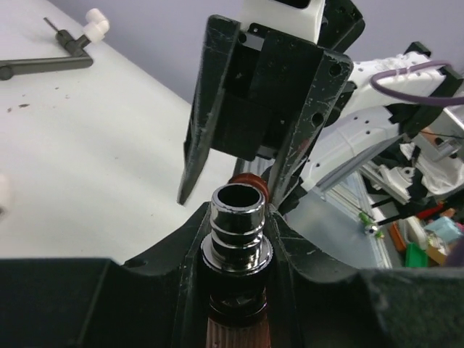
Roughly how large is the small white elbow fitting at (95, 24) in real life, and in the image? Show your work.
Actual span ~ 5.6 cm
Edges: (85, 35), (104, 16)
Apparent span = sqrt((104 - 85)**2 + (35 - 16)**2) = 27 px
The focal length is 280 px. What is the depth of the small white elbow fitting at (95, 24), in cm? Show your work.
Distance from the camera = focal length * actual span / apparent span = 280 * 5.6 / 27 = 58.1 cm
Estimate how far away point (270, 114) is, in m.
0.210
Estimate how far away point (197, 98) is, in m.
0.182
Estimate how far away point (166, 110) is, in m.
0.686
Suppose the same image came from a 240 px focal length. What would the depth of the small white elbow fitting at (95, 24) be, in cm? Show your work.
Distance from the camera = focal length * actual span / apparent span = 240 * 5.6 / 27 = 49.8 cm
